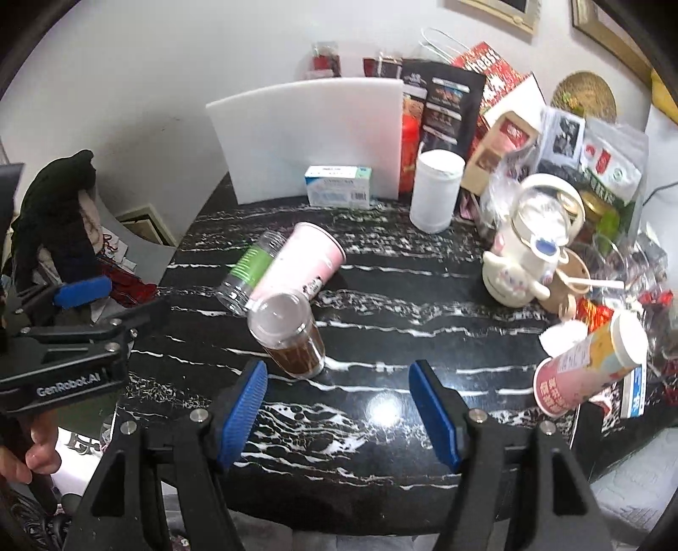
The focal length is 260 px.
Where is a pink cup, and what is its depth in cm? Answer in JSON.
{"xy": [312, 255], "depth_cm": 33.0}
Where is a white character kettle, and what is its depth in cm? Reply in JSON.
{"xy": [521, 262], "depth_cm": 26.3}
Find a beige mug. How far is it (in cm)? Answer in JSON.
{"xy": [561, 303], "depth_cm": 28.6}
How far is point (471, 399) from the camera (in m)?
0.276
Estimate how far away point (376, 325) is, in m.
0.349
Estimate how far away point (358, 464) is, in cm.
25.0
